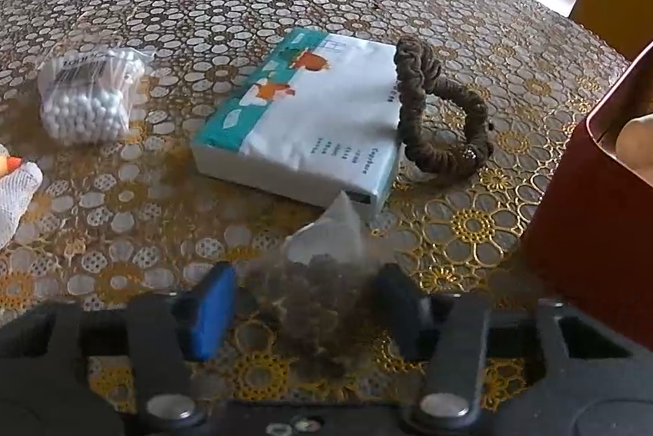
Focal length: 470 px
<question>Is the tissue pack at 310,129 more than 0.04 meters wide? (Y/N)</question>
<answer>Y</answer>
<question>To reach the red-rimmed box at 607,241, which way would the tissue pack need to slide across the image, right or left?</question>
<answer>right</answer>
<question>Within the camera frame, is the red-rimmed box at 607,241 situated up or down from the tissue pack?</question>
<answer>down</answer>
